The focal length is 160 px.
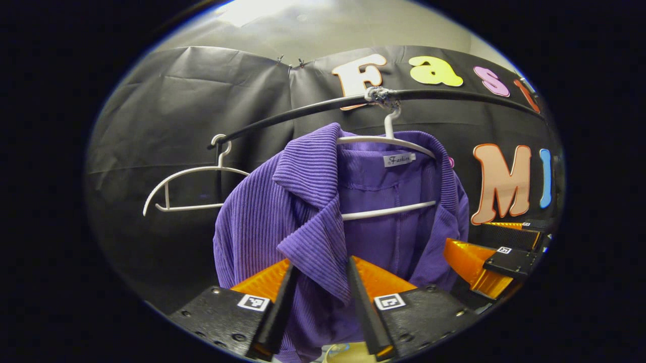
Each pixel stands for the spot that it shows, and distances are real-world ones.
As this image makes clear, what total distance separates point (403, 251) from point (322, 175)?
0.604 feet

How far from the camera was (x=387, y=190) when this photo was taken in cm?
18.2

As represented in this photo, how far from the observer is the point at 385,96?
0.165 metres

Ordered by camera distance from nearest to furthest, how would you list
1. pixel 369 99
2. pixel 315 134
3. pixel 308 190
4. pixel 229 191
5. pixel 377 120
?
pixel 308 190, pixel 315 134, pixel 369 99, pixel 229 191, pixel 377 120

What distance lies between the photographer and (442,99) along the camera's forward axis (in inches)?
5.63

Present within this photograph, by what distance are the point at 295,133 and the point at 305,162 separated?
596mm

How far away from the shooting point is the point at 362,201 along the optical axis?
0.175 metres

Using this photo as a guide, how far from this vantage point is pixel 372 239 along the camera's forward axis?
18.0 cm

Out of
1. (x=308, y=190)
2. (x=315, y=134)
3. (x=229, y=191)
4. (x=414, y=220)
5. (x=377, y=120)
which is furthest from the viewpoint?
(x=377, y=120)

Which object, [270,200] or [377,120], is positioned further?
[377,120]

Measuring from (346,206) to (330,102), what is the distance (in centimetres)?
15.8

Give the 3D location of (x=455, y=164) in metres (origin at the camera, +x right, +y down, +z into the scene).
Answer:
(0.396, -0.069, 0.359)

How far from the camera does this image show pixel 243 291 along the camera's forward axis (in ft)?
0.222

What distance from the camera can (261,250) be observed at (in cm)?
11.2

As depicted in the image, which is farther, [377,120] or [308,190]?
[377,120]

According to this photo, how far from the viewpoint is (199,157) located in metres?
0.361

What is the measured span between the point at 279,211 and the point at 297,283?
0.231ft

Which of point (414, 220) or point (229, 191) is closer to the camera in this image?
point (414, 220)

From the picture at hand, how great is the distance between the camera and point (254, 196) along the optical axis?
120mm

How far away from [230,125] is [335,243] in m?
0.539

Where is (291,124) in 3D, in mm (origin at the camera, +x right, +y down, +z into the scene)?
(-139, -301, 654)

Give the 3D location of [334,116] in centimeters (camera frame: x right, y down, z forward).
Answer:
(4.6, -30.4, 58.5)

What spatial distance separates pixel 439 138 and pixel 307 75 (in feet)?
2.421
